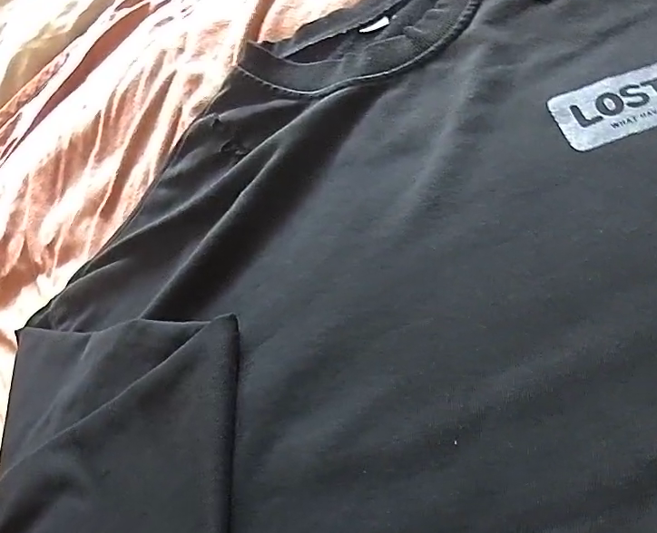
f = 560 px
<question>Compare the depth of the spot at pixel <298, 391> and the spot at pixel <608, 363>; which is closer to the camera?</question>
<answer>the spot at pixel <608, 363></answer>
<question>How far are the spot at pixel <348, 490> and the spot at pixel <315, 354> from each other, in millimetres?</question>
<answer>approximately 65 mm</answer>
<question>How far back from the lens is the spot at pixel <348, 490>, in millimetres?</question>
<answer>approximately 228 mm</answer>
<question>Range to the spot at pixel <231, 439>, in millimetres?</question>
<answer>approximately 261 mm</answer>
